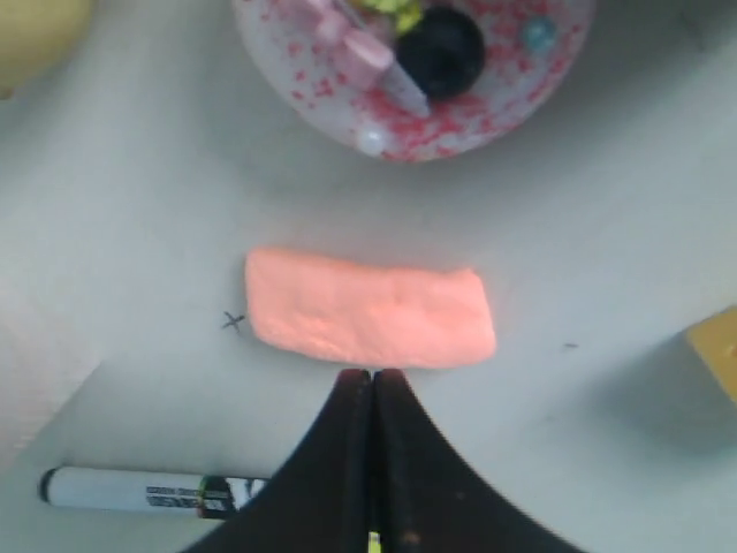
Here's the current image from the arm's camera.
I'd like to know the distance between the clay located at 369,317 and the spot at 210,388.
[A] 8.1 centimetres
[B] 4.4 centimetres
[A]
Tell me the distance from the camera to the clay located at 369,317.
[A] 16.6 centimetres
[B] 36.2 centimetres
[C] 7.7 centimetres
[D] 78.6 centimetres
[A]
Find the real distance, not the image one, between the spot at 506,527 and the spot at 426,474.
1.5 centimetres
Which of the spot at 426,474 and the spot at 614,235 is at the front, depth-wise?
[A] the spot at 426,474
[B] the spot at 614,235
[A]
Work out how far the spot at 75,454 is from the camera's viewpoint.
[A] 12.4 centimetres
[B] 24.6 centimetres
[B]
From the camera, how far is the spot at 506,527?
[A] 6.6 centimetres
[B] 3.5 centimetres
[A]
